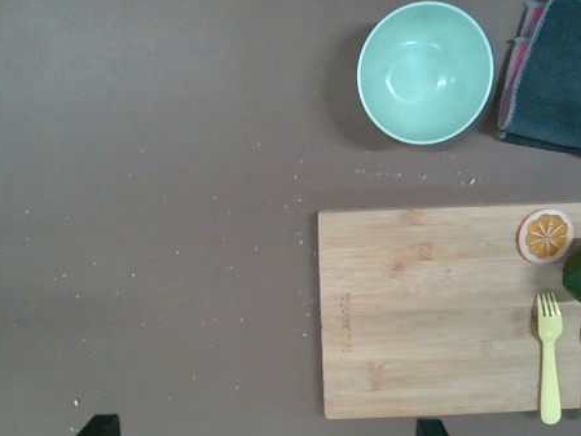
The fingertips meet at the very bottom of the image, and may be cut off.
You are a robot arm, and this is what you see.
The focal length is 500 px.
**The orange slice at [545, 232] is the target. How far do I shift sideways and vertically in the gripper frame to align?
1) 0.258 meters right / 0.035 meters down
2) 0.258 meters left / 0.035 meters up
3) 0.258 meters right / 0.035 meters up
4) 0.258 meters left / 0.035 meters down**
3

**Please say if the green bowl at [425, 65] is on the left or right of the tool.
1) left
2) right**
2

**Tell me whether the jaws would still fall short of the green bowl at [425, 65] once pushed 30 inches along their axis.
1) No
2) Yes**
1

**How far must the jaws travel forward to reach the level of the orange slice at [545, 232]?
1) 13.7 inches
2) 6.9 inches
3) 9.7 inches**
1

